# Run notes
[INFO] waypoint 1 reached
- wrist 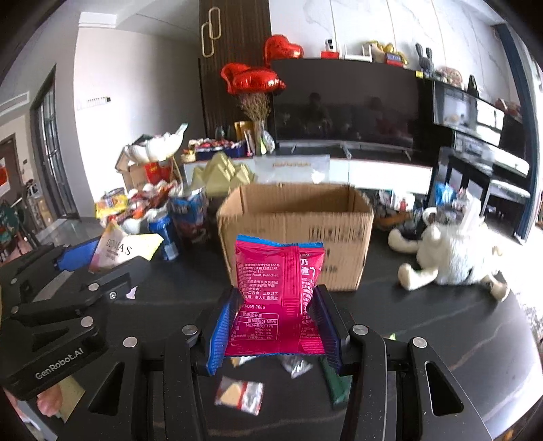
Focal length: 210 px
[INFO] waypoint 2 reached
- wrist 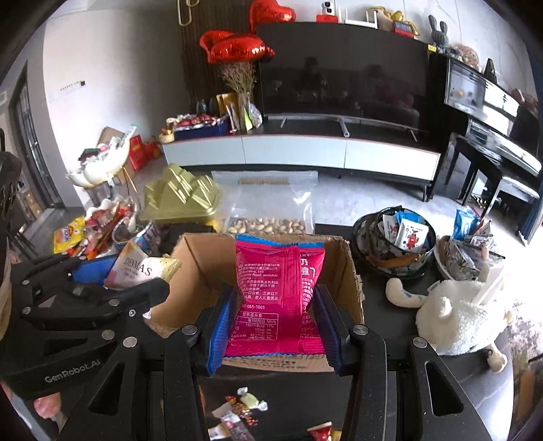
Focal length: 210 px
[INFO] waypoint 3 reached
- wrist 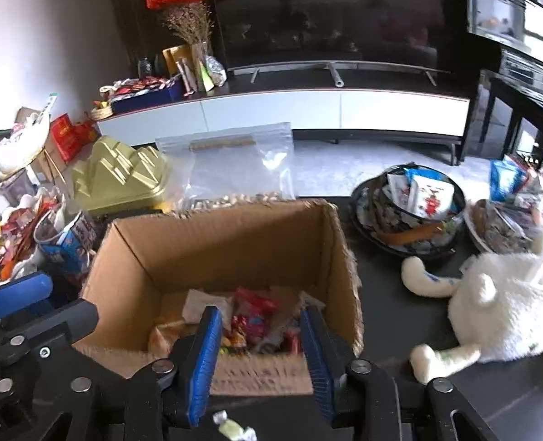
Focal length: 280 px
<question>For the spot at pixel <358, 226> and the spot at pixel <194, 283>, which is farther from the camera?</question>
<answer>The spot at pixel <358, 226>.</answer>
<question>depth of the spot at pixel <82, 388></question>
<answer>5.7 cm.</answer>
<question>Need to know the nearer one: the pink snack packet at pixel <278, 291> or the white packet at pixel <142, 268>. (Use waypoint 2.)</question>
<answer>The pink snack packet.</answer>
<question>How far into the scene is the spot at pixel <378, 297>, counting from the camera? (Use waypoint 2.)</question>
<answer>35.0 cm.</answer>
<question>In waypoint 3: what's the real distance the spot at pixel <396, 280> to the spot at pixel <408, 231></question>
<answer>7.1 cm.</answer>
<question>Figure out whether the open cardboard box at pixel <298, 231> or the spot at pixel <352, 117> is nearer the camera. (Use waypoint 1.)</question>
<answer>The open cardboard box at pixel <298, 231>.</answer>
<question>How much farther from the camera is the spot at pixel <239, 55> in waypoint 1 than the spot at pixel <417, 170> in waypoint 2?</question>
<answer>17.6 cm.</answer>
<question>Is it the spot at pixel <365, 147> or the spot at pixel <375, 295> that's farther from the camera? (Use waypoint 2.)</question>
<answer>The spot at pixel <365, 147>.</answer>
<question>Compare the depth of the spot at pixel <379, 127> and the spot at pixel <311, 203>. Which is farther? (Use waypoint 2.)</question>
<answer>The spot at pixel <379, 127>.</answer>
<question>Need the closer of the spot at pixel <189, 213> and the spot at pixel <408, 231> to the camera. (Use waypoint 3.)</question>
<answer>The spot at pixel <189, 213>.</answer>
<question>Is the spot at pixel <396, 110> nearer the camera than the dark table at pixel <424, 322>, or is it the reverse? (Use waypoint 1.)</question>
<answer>The dark table at pixel <424, 322>.</answer>
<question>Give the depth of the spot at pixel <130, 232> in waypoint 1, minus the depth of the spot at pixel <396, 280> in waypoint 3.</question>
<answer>7.3 cm.</answer>
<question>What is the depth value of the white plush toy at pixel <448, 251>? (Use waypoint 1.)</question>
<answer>29.7 cm.</answer>
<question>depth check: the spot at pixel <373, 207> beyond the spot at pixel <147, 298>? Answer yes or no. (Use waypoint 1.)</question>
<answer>Yes.</answer>
